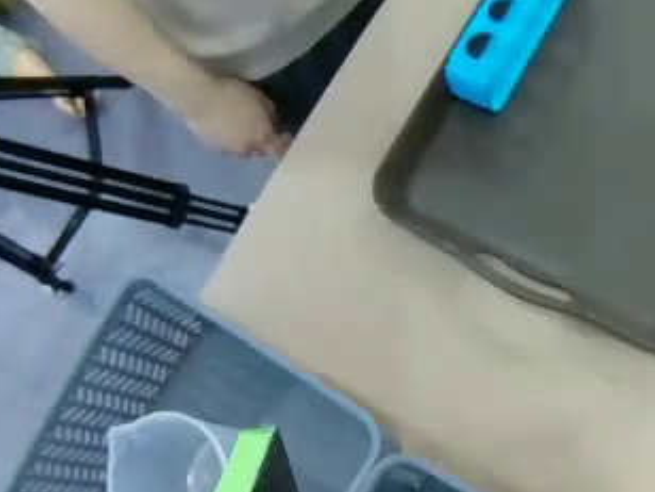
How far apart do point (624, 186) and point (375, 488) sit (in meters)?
0.313

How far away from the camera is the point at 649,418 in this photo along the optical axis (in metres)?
0.537

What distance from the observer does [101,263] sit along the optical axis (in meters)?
1.830

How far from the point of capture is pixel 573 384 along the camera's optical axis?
0.562 metres

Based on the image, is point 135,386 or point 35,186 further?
point 35,186

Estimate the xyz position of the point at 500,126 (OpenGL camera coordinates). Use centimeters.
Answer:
(14.4, 10.0, -63.2)

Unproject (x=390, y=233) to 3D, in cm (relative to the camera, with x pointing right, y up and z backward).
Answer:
(5.2, 1.0, -63.9)

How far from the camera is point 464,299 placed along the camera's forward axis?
0.605 m

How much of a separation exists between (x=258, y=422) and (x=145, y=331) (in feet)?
0.384

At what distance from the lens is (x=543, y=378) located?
0.570 metres

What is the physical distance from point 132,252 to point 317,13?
1.172 metres

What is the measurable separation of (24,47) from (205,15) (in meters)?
1.588

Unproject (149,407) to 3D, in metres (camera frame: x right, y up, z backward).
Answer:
(-0.154, -0.138, -0.644)

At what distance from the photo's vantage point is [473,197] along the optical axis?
62.3 centimetres

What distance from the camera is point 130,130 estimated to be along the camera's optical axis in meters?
1.909

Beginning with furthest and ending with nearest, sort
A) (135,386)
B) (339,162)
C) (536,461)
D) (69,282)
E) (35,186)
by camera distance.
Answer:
1. (69,282)
2. (35,186)
3. (339,162)
4. (135,386)
5. (536,461)

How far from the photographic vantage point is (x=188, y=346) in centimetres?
65.0

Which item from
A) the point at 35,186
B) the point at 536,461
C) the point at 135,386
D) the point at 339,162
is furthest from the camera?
the point at 35,186

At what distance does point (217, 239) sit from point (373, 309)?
3.829 feet

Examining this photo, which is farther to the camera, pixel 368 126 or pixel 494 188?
pixel 368 126

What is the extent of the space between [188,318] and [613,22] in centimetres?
44.4

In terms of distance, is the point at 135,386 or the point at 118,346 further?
the point at 135,386

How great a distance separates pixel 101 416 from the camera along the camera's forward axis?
59.3cm
